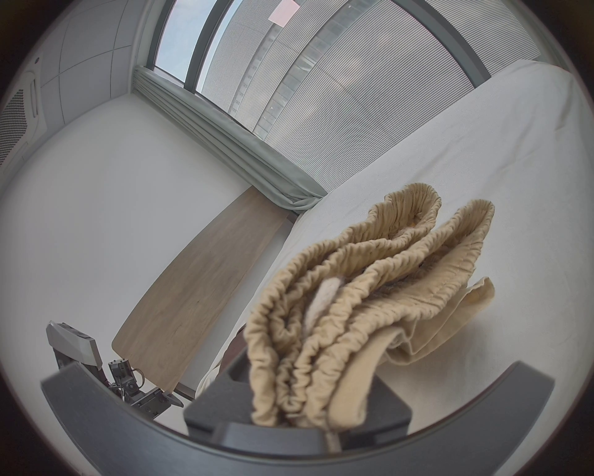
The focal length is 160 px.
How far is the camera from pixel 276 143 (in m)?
1.121

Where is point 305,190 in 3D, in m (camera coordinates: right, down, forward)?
(0.070, -0.359, 1.165)

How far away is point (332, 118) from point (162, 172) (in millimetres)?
1260

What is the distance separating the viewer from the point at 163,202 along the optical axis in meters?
0.867

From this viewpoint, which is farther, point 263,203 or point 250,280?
point 263,203

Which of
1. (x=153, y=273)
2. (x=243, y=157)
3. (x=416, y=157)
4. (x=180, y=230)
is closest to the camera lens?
(x=416, y=157)

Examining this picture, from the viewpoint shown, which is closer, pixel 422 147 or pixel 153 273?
pixel 422 147

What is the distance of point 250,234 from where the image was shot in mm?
1073

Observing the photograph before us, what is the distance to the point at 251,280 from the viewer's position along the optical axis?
95.9 centimetres

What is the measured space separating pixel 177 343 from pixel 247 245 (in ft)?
2.303

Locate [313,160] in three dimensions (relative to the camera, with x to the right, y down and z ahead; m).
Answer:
(0.127, -0.570, 1.110)

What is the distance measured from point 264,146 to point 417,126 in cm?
102.0

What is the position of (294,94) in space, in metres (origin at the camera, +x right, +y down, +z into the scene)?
(-0.011, -0.944, 0.836)

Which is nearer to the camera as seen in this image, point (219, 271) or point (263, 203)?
point (219, 271)

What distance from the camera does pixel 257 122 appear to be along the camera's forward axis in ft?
3.470

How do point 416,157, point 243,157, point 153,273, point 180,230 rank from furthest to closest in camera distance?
point 243,157
point 180,230
point 153,273
point 416,157

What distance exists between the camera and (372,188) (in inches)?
23.38

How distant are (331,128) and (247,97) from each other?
691mm

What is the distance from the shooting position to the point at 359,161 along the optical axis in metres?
0.984

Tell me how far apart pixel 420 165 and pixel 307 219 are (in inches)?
28.89

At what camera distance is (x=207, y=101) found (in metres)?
0.969

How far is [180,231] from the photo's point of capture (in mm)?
867

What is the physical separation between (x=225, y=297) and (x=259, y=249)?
1.246 ft
